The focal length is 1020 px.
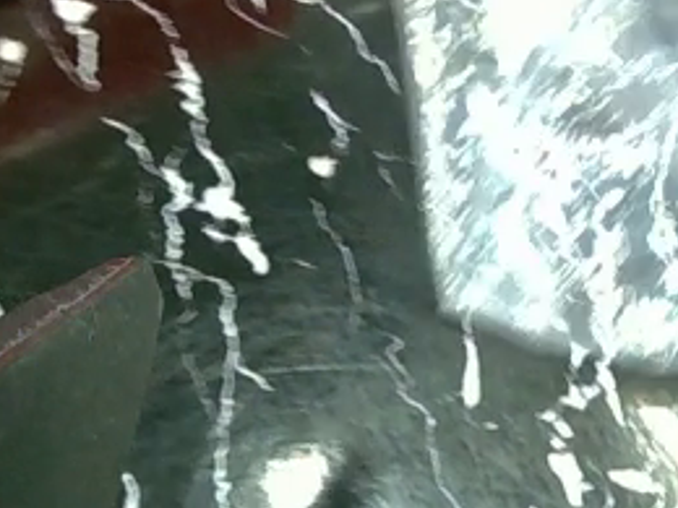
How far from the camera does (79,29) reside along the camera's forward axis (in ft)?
0.952

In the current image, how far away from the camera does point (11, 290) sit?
0.879 feet

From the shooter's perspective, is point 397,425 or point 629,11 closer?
point 397,425

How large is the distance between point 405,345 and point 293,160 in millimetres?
61

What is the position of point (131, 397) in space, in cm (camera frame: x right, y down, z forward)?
(-2.8, 1.9, 14.7)

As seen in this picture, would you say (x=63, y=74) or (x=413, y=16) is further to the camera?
(x=413, y=16)

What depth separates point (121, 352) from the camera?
0.140 metres

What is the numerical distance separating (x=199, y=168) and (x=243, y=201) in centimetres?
1.5

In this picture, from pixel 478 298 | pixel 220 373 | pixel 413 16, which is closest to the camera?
pixel 220 373

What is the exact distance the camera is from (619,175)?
31.2 cm

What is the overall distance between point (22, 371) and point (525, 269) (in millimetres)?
206

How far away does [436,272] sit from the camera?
29.1cm

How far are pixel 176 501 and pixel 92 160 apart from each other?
92mm

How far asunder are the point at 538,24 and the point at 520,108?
32mm

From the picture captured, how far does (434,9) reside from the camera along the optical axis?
0.315 metres

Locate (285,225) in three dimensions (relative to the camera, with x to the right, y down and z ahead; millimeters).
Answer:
(-14, -8, 287)

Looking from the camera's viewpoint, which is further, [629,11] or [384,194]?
[629,11]

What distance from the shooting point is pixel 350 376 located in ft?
0.913

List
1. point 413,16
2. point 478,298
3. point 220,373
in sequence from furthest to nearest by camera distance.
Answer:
1. point 413,16
2. point 478,298
3. point 220,373

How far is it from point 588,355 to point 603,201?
49 millimetres

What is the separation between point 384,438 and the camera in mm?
275

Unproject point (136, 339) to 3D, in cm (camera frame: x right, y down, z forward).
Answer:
(-2.8, 1.2, 14.6)

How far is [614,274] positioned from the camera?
302mm
